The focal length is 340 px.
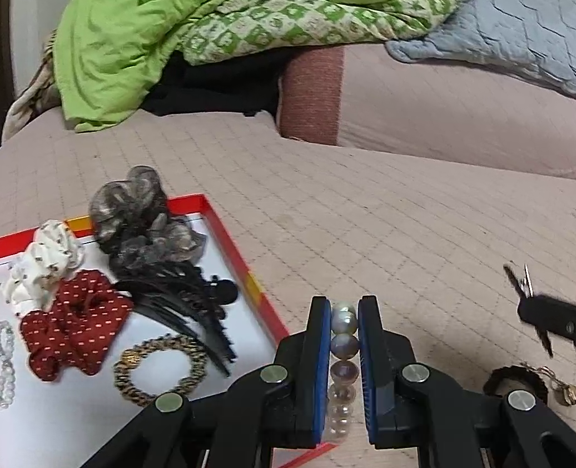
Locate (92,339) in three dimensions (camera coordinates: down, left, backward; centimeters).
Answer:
(6.8, 12.9, -18.9)

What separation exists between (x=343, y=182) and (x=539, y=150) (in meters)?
0.477

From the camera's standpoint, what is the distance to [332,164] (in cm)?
50.1

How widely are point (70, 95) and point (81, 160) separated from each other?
0.528 feet

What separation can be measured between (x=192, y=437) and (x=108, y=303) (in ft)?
0.570

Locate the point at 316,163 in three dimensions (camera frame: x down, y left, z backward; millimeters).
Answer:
(-103, -40, -495)

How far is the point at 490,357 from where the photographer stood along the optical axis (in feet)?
0.784

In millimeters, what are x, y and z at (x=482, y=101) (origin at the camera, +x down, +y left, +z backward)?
(-254, -361, -538)

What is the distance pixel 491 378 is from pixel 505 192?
37.8cm

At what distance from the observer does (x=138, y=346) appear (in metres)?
0.214

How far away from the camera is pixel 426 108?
21.52 inches

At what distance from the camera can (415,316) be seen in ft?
0.905

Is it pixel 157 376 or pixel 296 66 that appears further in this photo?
pixel 296 66

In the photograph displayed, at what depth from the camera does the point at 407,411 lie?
0.226ft

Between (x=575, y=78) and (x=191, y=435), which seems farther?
(x=575, y=78)

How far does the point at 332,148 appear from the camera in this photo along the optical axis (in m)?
0.554

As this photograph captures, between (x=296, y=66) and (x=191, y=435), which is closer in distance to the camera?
(x=191, y=435)

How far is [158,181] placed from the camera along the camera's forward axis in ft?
0.971

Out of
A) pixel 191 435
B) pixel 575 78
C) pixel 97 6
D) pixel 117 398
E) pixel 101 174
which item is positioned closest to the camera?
pixel 191 435

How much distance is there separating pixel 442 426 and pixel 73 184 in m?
0.472

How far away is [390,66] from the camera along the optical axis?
0.532m

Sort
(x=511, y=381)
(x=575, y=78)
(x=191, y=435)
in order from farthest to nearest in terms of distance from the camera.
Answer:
(x=575, y=78)
(x=511, y=381)
(x=191, y=435)
